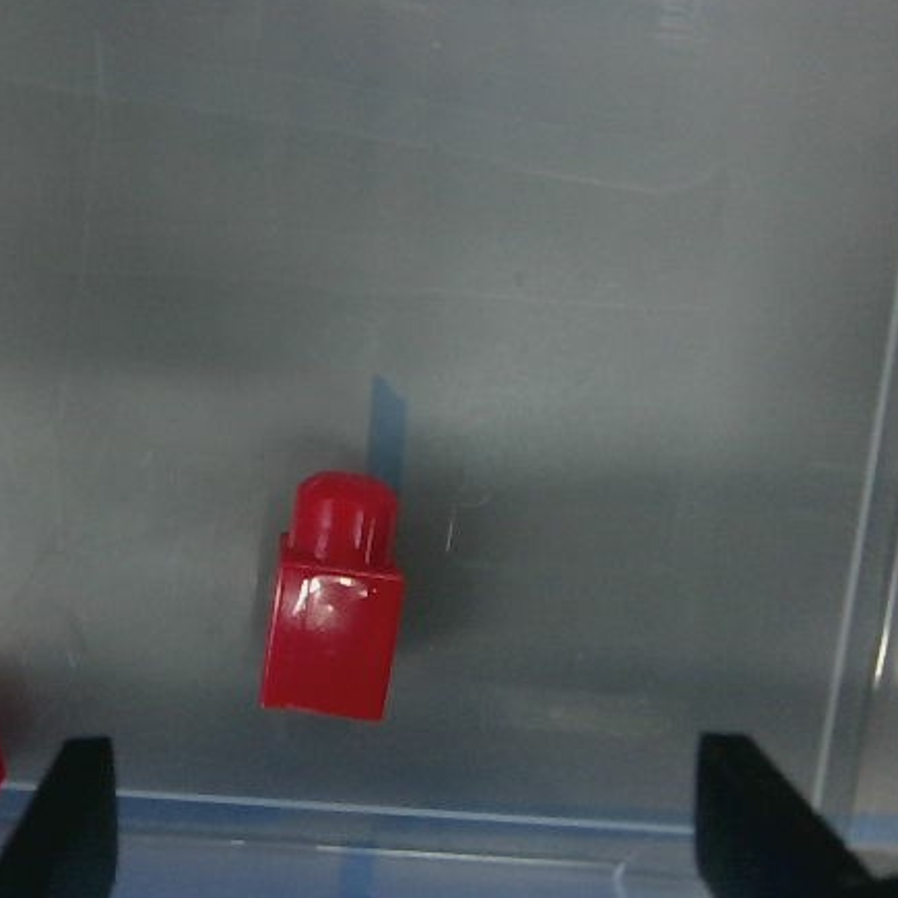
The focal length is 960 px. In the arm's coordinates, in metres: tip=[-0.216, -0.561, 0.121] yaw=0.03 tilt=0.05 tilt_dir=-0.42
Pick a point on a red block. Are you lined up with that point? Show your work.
Red block: pixel (333, 638)
Spot straight below the gripper: (373, 601)
Gap right in the picture ≈ -0.009 m
Gap up in the picture ≈ -0.009 m
Picture right, in the arm's axes = (cos(yaw), sin(yaw)) = (cos(0.03), sin(0.03)) = (1.000, 0.030)
Picture up, in the arm's axes = (-sin(yaw), cos(yaw)) = (-0.030, 1.000)
Move = gap right × picture right + gap up × picture up = -0.009 × (1.000, 0.030) + (-0.009) × (-0.030, 1.000) = (-0.009, -0.009) m
New position = tip + move = (-0.216, -0.561) + (-0.009, -0.009) = (-0.225, -0.570) m
Distance to move = √((-0.009)² + (-0.009)²) = 0.013 m
Lined up (within 0.02 m)? 0.013 < 0.02, so yes
